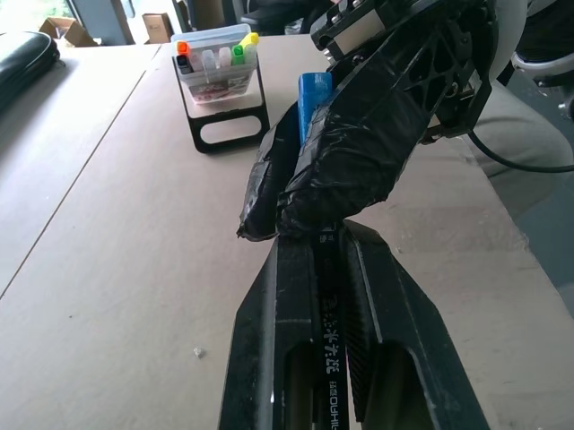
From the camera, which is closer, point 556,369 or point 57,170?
point 556,369

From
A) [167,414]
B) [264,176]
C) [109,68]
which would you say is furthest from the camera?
[109,68]

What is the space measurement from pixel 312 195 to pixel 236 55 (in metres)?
0.26

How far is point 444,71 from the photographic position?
0.10 m

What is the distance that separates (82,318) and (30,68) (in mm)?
414

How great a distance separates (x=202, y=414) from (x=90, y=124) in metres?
0.36

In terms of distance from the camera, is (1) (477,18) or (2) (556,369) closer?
(1) (477,18)

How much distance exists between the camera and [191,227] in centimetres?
28.4

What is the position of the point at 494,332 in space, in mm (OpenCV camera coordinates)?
(124, 70, 209)

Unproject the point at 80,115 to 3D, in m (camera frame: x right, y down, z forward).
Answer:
(-0.250, -0.123, 0.425)

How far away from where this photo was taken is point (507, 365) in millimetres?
195

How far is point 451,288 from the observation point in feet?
0.76

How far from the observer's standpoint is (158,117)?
40.9 centimetres

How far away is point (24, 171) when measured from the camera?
0.35 metres

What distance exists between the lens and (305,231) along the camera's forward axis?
0.08 m

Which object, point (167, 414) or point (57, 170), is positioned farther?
point (57, 170)

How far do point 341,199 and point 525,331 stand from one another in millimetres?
198

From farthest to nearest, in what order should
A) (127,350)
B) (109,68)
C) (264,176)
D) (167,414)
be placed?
(109,68) > (127,350) > (167,414) > (264,176)

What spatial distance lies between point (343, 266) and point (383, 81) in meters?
0.05

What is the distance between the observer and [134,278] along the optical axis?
0.25 m

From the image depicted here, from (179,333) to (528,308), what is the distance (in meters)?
0.22

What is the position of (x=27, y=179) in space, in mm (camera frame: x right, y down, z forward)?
(-255, -36, 345)

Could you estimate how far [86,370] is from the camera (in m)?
0.21
